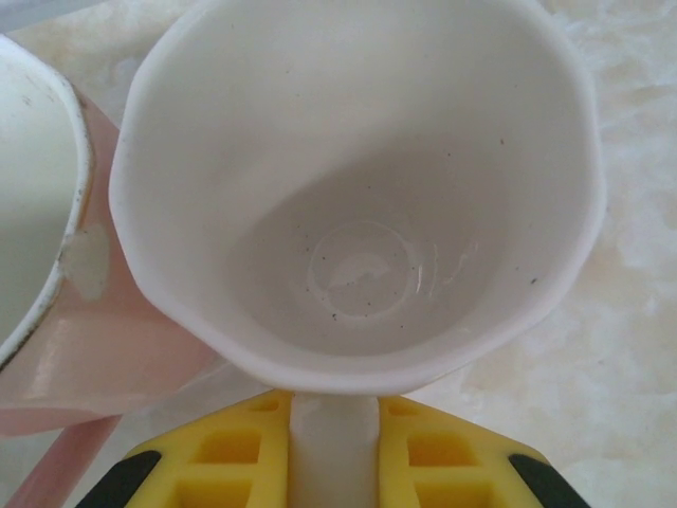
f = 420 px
The vector from the spot at (492, 118) to the glossy white ceramic mug located at (360, 202) has a length of seven centimetres.
The distance from the camera to the glossy white ceramic mug located at (360, 202) minus the distance to the spot at (480, 204) comes out to five centimetres.
Measured in 3D, the distance from the spot at (213, 201) to the spot at (581, 39) is twenty centimetres.
The spot at (285, 126) appears at a camera distance of eleven centimetres.
Seen from the camera, the spot at (352, 247) lies at a depth of seventeen centimetres.
Measured point to point, the spot at (459, 442) and the spot at (352, 247) are eleven centimetres apart.
